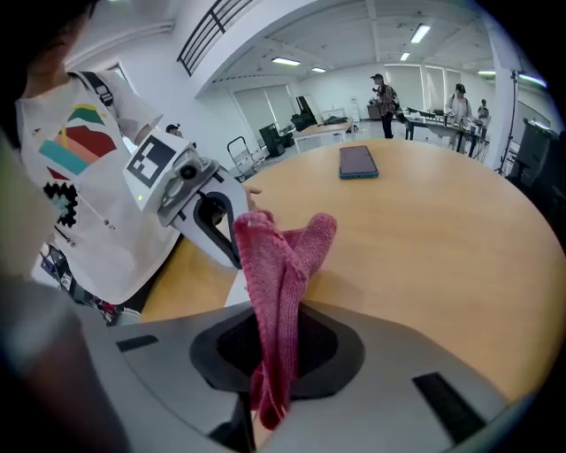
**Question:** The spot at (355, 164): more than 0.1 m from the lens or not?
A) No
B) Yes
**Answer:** B

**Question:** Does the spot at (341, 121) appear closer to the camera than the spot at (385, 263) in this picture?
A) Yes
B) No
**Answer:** B

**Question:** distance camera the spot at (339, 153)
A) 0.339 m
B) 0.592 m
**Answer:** A

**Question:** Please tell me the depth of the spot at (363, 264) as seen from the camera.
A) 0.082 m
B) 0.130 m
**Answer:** B

